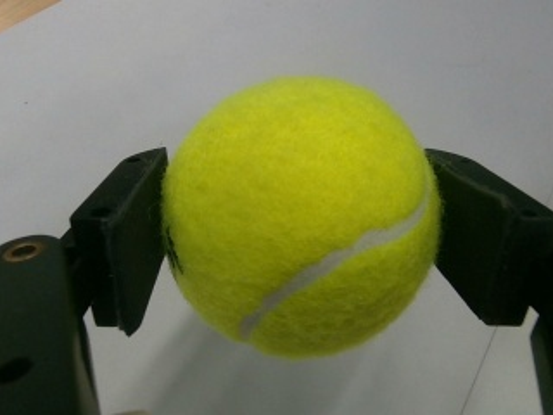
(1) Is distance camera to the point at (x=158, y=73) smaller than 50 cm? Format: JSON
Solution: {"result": true}
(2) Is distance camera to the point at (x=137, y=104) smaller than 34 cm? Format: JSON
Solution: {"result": true}
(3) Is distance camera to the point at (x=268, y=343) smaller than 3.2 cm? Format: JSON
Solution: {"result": false}
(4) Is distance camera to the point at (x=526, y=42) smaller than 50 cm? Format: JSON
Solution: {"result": true}
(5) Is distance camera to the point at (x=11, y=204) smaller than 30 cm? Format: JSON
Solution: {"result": true}
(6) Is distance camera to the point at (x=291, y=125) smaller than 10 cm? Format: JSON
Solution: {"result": true}
